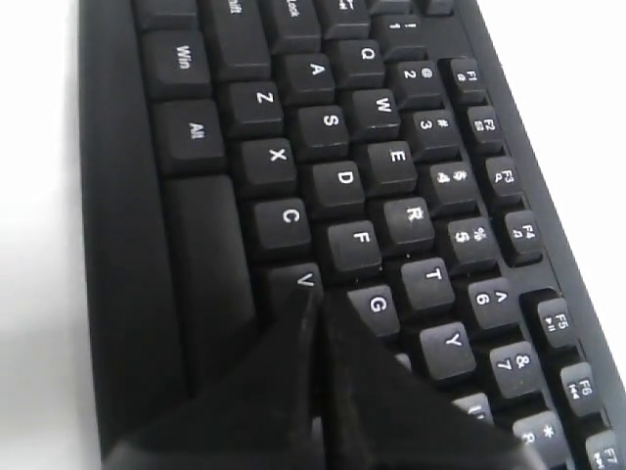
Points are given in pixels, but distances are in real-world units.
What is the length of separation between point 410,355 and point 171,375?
0.207 ft

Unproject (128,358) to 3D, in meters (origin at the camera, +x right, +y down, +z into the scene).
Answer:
(-0.044, 0.035, 0.117)

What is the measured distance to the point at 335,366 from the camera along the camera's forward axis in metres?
0.08

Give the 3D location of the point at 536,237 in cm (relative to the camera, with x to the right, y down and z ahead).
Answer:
(7.2, 0.7, 15.6)

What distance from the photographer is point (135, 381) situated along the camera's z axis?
4.56 inches

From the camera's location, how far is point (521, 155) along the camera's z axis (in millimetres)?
169

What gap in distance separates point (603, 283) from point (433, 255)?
8.7cm

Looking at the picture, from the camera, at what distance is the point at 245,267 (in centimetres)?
12.8

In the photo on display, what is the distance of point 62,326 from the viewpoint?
0.13m

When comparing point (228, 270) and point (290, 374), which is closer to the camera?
point (290, 374)

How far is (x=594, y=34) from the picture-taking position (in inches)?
9.21

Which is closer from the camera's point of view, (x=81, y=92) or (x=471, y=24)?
(x=81, y=92)

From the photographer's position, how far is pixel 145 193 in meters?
0.13

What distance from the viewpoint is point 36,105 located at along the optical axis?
5.64 inches

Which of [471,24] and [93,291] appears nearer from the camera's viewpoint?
[93,291]

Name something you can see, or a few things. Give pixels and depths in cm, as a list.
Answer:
- keyboard (333, 187): 14.2 cm

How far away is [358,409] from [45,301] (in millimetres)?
99

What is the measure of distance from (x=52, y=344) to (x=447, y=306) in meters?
0.11
